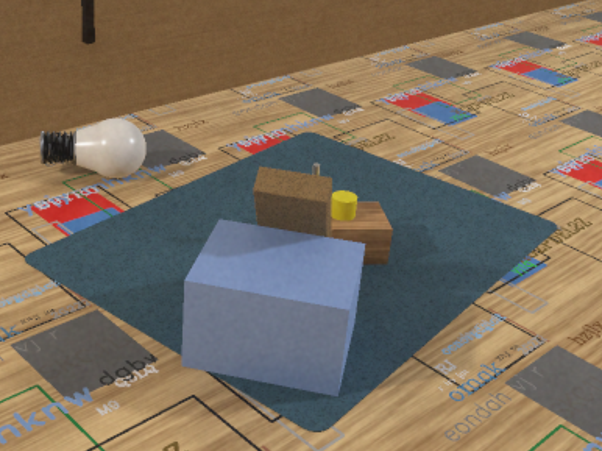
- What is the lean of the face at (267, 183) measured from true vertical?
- 57 deg.
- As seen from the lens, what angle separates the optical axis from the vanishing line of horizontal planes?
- 29 deg.
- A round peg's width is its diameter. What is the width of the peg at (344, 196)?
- 1.7 cm.
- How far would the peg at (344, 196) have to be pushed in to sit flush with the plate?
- 1.4 cm.
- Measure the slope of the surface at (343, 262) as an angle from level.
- 0 deg.
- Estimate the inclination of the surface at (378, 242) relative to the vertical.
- 0 deg.
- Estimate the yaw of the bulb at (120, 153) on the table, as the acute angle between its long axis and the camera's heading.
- 78 deg.
